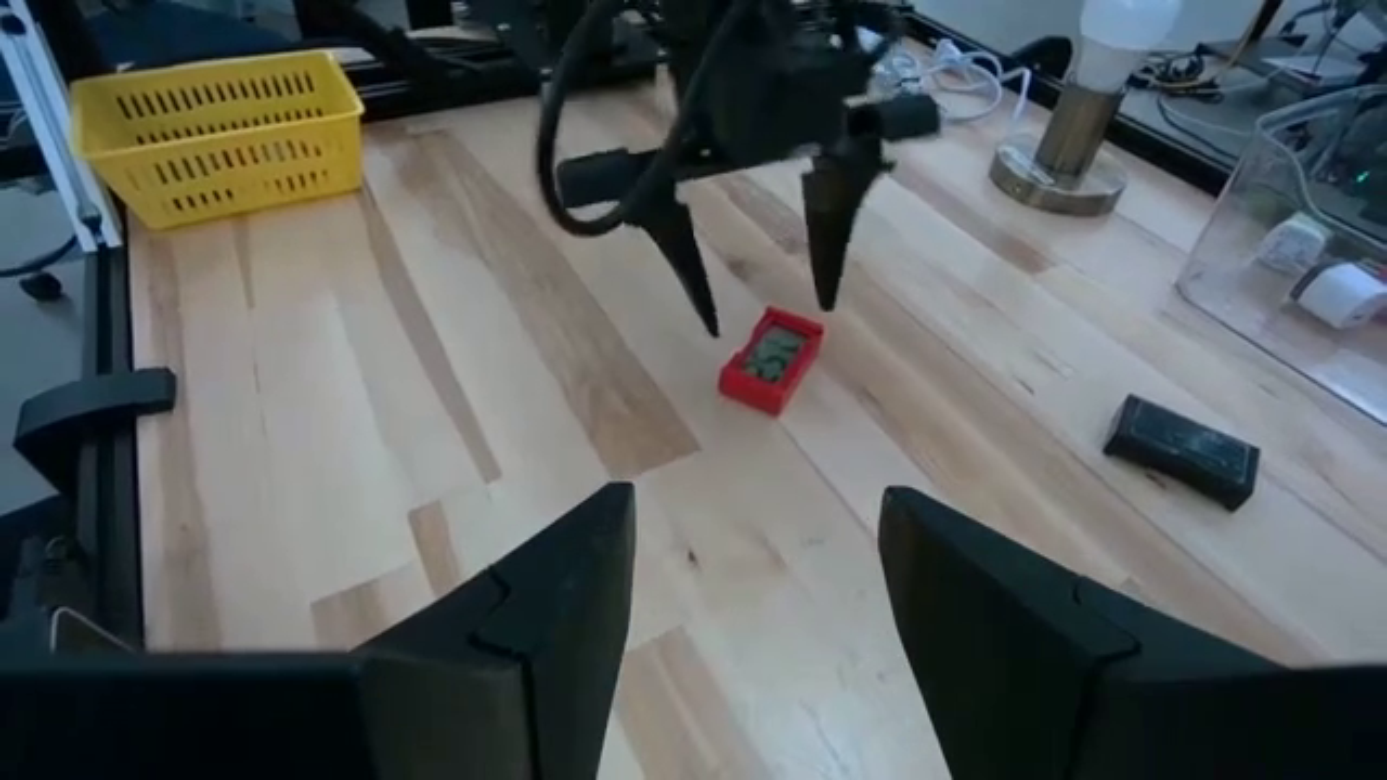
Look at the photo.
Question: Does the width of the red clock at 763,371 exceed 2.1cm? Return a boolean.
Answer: true

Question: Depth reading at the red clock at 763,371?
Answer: roughly 35.4cm

